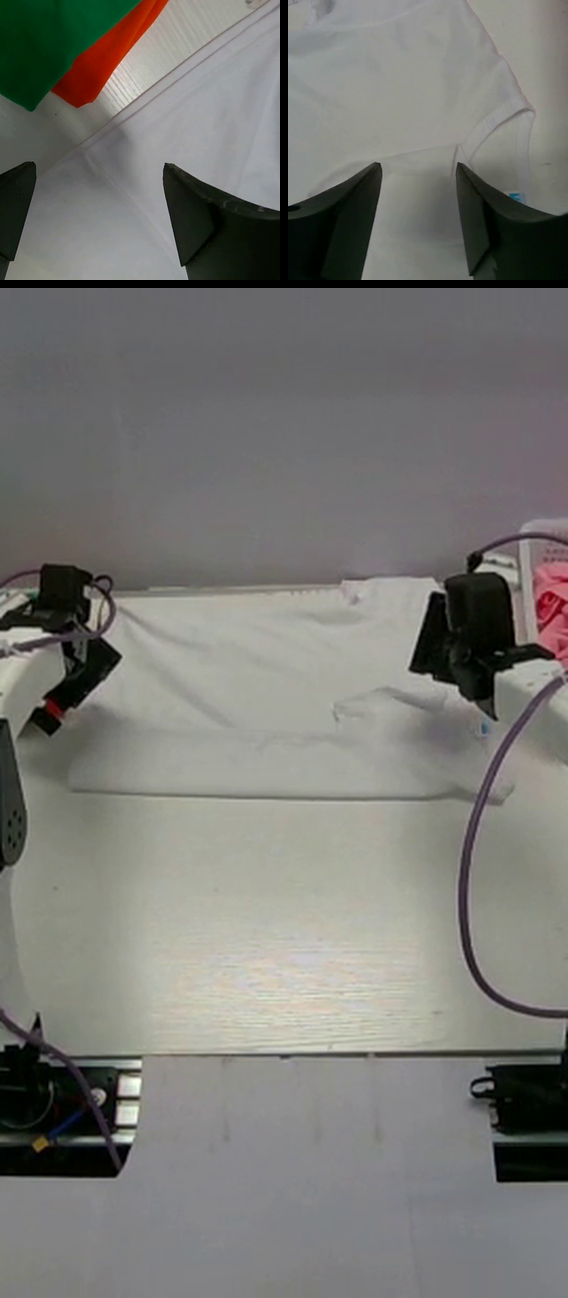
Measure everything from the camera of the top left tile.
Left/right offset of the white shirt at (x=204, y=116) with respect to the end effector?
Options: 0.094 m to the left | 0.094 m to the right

0.094 m to the right

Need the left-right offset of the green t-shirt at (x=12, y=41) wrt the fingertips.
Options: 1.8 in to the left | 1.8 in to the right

1.8 in to the left

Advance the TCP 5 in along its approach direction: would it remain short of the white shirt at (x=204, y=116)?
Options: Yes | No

No

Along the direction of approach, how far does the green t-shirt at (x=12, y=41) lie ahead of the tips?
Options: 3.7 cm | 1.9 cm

3.7 cm

